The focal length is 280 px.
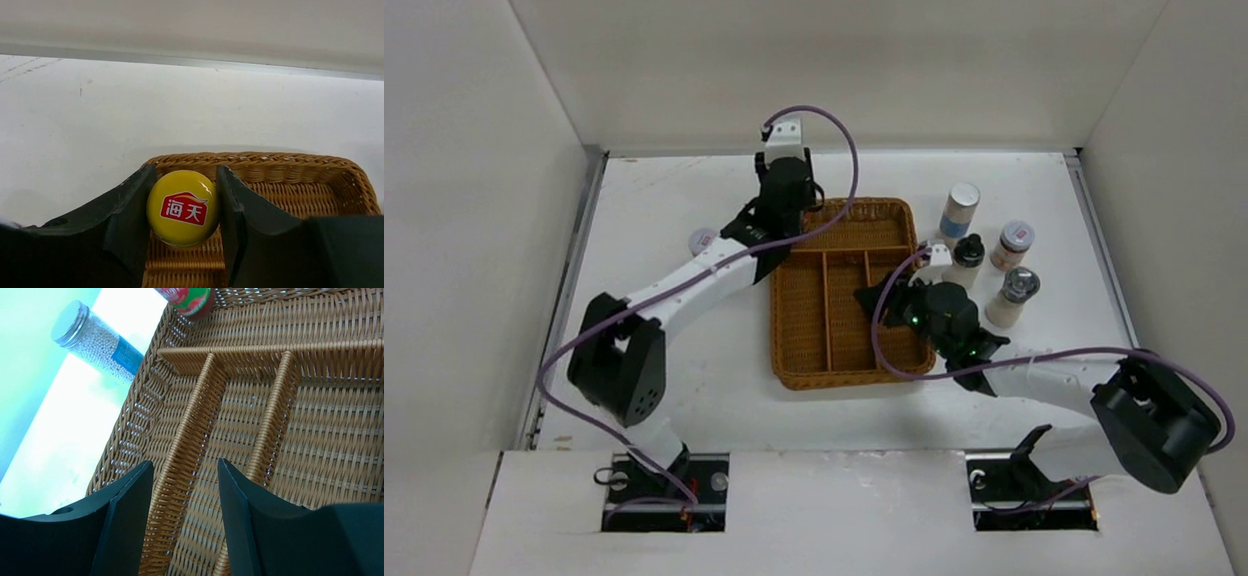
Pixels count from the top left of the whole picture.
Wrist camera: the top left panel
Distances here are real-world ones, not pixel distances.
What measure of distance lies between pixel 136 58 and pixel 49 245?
1.524ft

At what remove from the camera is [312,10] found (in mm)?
398

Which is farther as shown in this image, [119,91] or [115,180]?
[119,91]

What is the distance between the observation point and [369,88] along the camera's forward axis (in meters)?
0.488

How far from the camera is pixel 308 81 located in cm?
48.3

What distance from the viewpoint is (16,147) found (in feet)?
1.285

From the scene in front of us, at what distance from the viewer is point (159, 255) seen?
0.310 metres

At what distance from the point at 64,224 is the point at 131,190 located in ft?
0.119

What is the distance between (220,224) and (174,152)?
0.284 meters

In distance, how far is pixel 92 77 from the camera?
45.1cm

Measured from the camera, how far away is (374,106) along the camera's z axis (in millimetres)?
471

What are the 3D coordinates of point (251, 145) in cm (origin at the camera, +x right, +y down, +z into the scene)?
(9.1, 0.2, 42.1)

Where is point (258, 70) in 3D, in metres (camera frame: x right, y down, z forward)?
(0.117, -0.129, 0.484)

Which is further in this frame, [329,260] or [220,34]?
[220,34]

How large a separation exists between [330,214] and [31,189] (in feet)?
1.332

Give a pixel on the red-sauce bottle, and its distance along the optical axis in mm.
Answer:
[183, 208], 116 mm

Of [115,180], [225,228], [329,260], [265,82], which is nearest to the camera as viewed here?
[329,260]

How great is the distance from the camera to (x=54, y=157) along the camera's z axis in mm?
389
